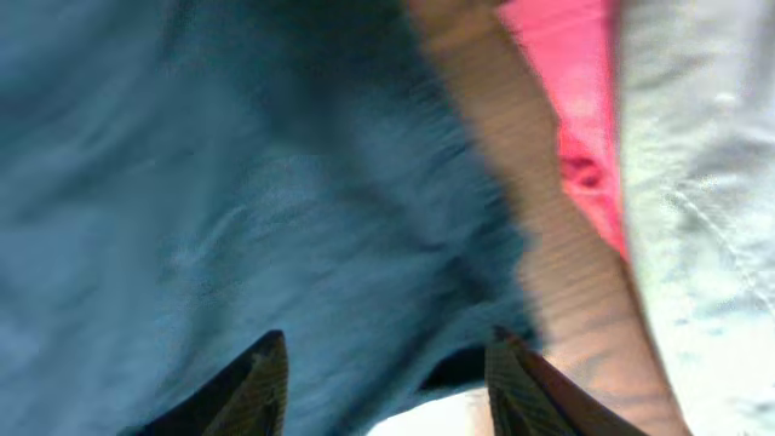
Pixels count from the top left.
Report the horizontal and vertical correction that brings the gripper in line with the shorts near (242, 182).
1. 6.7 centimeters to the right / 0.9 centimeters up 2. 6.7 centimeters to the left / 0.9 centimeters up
2

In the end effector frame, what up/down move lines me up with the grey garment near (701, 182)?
1.5 centimeters up

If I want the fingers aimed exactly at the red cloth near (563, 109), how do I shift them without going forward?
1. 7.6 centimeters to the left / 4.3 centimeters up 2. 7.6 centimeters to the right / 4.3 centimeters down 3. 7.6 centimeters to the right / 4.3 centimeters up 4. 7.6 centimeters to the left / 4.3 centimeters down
3

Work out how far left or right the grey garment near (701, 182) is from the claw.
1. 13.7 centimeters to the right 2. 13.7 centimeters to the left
1

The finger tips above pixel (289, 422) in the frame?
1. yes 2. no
1

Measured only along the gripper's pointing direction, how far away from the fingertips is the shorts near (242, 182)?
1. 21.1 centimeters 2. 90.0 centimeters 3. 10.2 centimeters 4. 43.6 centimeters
3

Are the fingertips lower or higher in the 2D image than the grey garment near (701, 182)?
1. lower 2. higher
1

